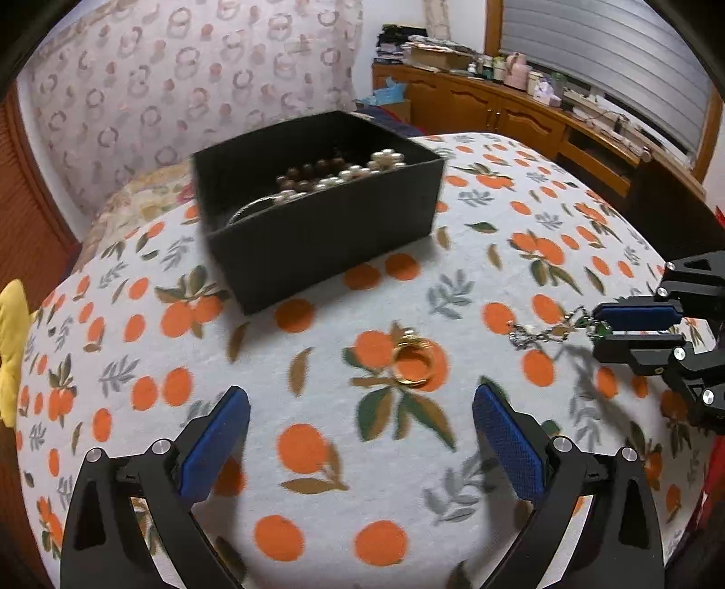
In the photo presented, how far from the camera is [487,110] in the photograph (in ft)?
3.706

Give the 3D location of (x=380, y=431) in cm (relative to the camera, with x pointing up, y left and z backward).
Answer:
(-5.7, -0.8, -10.6)

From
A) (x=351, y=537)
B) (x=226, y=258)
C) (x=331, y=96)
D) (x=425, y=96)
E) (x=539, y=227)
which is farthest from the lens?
(x=331, y=96)

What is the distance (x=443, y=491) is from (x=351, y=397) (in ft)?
0.189

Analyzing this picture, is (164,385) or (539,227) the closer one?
(164,385)

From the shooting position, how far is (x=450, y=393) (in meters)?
0.115

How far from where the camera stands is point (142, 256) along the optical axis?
179 millimetres

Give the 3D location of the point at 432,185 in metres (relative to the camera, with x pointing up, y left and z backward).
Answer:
(0.061, -0.039, -0.145)

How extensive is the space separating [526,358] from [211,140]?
2.085m

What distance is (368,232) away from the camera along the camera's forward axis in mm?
146

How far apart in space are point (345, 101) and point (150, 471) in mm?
2281

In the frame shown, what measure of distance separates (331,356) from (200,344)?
0.072m

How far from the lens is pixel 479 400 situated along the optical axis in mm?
102

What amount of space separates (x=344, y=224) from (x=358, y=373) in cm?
7.0

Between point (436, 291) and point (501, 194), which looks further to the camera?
point (501, 194)

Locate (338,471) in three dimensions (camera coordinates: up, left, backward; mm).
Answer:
(-70, 9, -95)

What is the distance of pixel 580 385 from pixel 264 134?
27.1cm

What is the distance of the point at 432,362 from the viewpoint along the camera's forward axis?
12.5 cm

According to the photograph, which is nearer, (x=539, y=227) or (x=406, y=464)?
(x=406, y=464)

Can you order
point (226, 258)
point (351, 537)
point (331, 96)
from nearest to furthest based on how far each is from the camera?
point (351, 537)
point (226, 258)
point (331, 96)

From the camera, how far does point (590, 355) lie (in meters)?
0.122

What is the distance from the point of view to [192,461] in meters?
0.060

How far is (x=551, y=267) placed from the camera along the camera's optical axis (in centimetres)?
16.5
